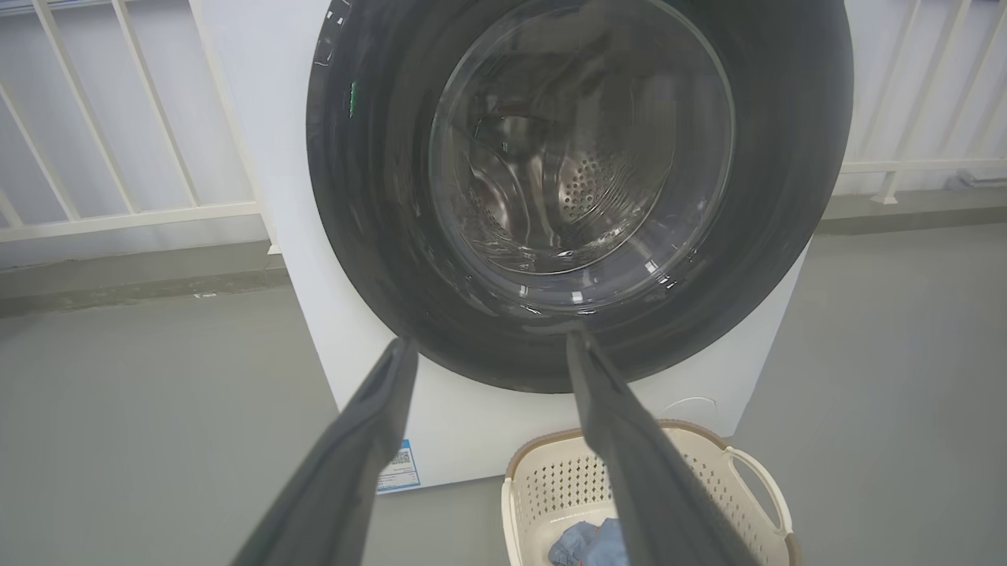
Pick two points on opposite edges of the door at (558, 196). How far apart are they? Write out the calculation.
Physical size ≈ 46.3 cm
Edge pixels: (315, 196), (829, 196)
Size in pixels = 829 - 315 = 514 px
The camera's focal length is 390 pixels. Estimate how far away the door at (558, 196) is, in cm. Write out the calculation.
Distance from the camera = focal length · physical size / size in pixels = 390 · 46.3 / 514 = 35.1 cm
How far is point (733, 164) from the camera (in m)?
0.35
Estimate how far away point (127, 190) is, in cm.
100.6
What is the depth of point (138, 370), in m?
0.82
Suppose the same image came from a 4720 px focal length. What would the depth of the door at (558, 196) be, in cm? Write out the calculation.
Distance from the camera = focal length · physical size / size in pixels = 4720 · 46.3 / 514 = 425.2 cm
